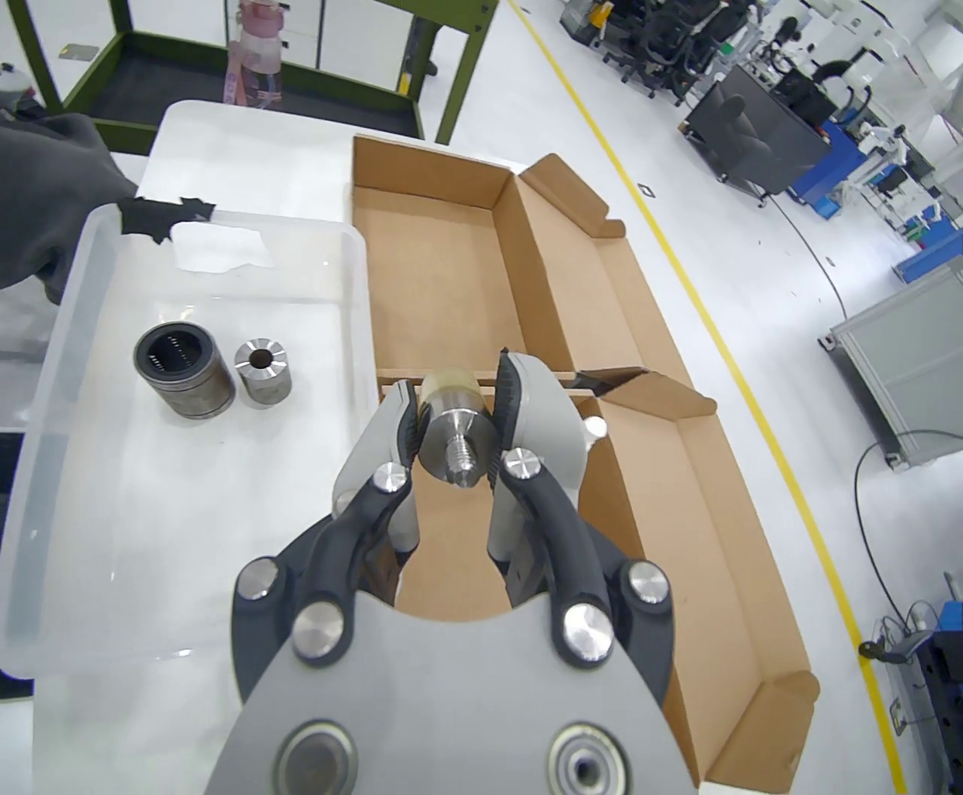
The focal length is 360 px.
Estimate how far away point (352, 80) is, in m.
0.827
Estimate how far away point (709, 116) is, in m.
2.837
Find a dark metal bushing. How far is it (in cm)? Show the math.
Position in the image: (175, 357)
Endpoints: (151, 330), (225, 408)
Apparent size = sqrt((225 - 151)**2 + (408 - 330)**2) = 108 px
Real size ~ 8.0 cm
Depth = focal length * real size / apparent size = 360 * 8.0 / 108 = 26.7 cm
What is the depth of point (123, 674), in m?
0.217
